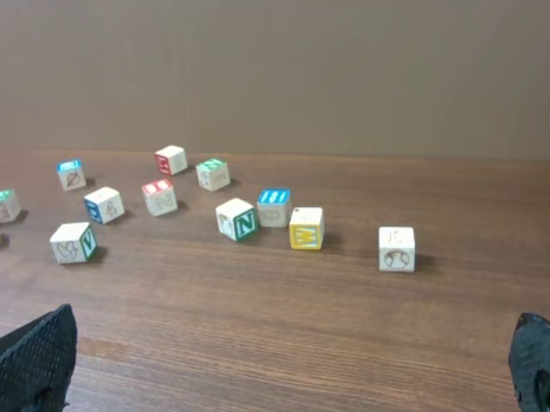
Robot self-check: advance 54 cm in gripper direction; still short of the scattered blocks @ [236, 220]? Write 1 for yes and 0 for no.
0
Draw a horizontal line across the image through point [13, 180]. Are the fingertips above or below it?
Below.
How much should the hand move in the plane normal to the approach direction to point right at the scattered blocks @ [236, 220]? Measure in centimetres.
6.1 cm to the left, then 16.9 cm down.
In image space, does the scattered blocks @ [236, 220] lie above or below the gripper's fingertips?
Above.
